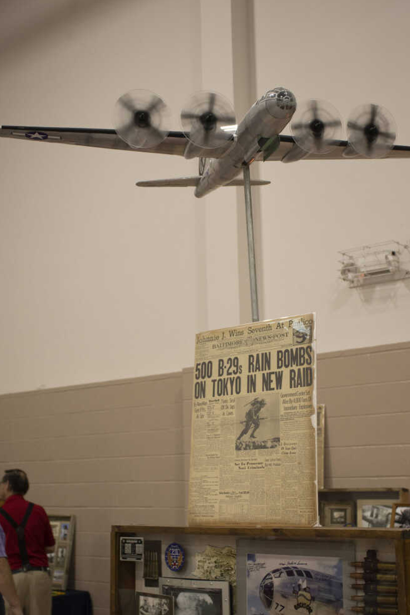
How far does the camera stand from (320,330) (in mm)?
4959

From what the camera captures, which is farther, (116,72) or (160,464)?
(116,72)

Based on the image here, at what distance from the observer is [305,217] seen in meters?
5.19

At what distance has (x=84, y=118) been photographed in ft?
22.6

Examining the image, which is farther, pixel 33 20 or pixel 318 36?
pixel 33 20

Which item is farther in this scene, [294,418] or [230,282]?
[230,282]

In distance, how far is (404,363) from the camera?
14.4 feet

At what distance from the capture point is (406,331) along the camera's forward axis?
14.9 feet

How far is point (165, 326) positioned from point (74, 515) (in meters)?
1.79

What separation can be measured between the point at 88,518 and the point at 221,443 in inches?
164

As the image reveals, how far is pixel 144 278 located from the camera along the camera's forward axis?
6152mm

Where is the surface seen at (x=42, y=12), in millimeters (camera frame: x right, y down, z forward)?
(-1671, -3041, 7553)

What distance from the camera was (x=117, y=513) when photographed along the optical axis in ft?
19.1

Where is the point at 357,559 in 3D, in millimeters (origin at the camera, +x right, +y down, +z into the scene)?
(394, 651, 1843)

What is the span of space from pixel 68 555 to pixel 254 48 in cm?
438

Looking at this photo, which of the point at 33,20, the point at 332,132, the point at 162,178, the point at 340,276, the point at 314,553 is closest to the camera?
the point at 314,553

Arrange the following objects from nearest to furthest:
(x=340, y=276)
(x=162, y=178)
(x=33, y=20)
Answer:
(x=340, y=276) < (x=162, y=178) < (x=33, y=20)

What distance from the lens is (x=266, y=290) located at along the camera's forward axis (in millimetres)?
5340

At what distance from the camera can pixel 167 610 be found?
218 cm

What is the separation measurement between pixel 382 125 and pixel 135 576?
1.87 meters

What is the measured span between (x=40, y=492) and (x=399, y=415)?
11.5 ft

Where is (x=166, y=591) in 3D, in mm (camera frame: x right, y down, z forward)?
(-119, 872, 2202)

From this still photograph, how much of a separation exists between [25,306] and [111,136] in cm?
456
